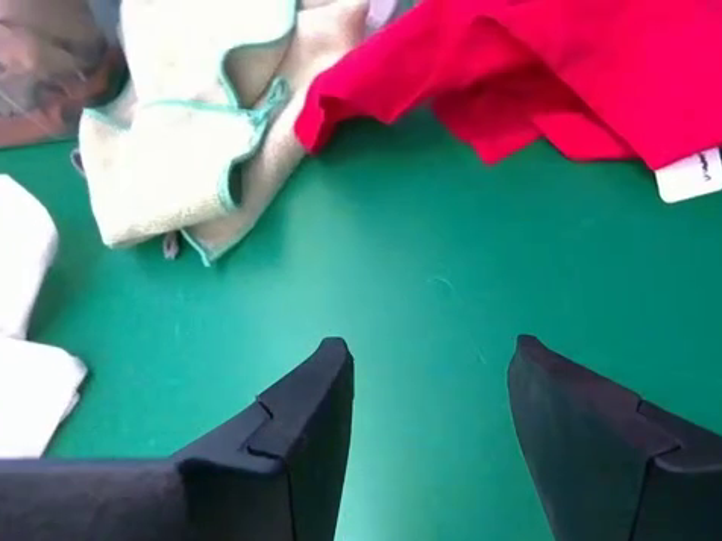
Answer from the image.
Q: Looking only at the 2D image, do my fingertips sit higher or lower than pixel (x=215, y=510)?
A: higher
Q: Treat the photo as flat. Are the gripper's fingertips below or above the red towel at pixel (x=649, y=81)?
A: below
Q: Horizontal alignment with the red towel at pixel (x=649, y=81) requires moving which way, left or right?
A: right
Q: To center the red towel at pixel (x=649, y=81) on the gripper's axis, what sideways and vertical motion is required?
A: 12.8 cm to the right, 6.6 cm up
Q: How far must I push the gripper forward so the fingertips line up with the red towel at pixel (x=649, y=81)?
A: approximately 17.8 cm
